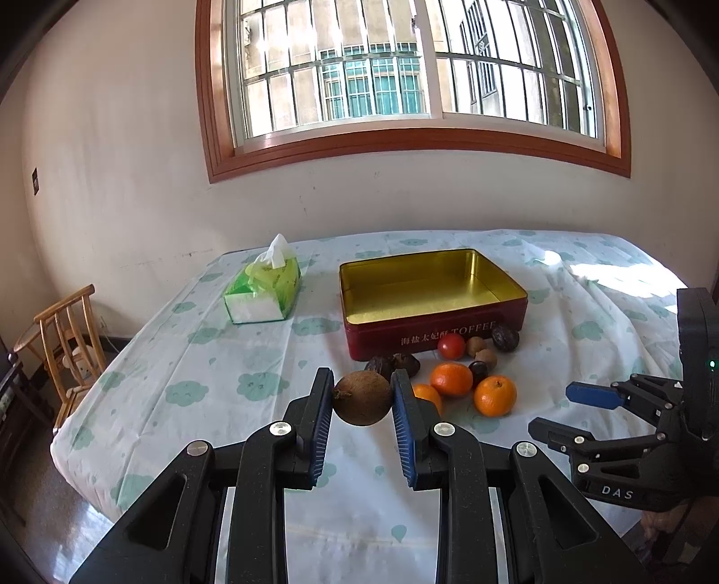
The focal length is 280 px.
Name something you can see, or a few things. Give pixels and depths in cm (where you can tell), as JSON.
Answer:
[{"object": "green tissue box", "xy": [265, 288], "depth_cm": 38.6}, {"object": "brown round fruit", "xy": [362, 398], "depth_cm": 10.5}, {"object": "wooden chair", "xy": [68, 342]}, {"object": "open red toffee tin", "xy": [432, 333], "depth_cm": 30.4}]

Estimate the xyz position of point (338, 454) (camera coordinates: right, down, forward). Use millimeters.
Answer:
(-20, 129, 213)

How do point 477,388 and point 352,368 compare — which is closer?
point 477,388

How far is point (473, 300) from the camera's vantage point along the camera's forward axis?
399 mm

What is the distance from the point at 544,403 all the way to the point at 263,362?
32.5 cm

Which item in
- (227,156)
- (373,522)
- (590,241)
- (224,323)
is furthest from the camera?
(227,156)

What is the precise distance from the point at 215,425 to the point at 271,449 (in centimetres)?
23.4

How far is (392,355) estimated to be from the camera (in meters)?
0.314

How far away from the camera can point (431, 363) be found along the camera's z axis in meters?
0.299

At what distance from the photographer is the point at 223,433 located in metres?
0.234

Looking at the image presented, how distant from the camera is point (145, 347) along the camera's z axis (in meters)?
0.366

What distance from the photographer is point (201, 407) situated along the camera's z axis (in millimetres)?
263

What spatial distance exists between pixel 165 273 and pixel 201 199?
417 millimetres

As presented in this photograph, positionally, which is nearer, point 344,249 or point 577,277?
point 577,277

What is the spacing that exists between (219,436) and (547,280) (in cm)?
53.1

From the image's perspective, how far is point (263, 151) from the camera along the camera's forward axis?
0.720 metres

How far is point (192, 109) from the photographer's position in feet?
2.108

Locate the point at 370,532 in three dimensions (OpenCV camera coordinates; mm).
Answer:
(6, 165, 150)
